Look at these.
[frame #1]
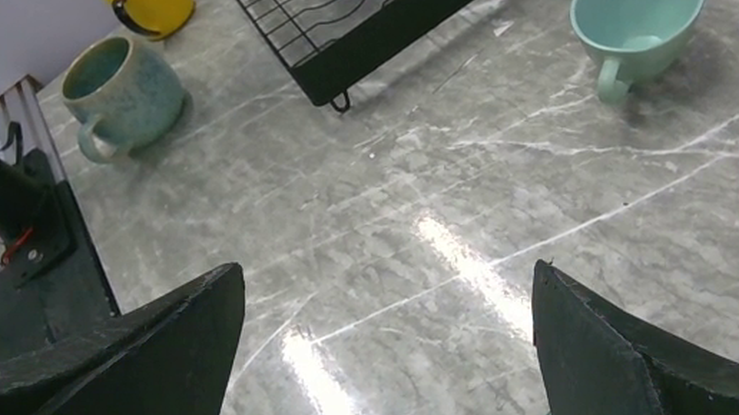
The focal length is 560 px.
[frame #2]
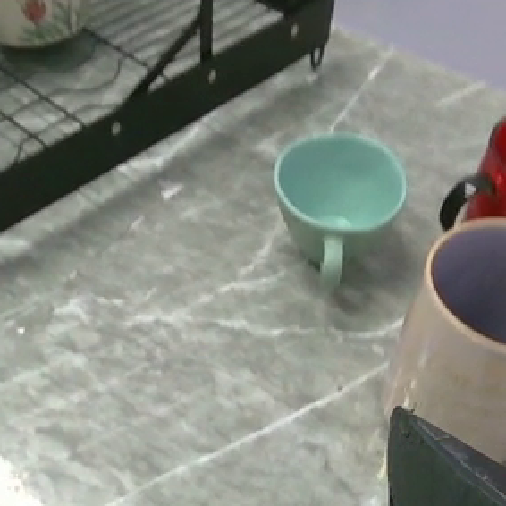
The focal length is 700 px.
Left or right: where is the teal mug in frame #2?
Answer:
right
